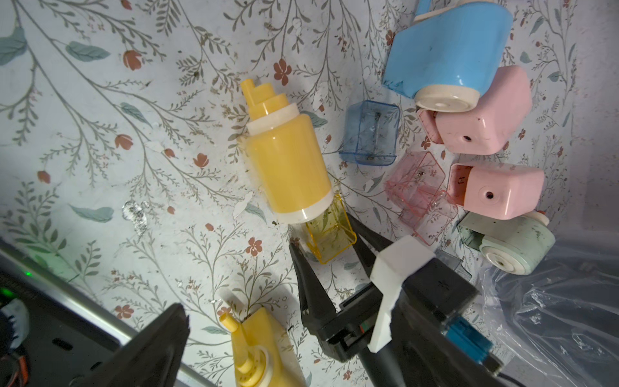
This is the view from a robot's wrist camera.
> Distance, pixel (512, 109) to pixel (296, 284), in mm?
277mm
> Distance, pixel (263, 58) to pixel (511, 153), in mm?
419mm
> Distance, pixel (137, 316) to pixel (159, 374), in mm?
171mm
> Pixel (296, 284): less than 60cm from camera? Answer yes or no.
Yes
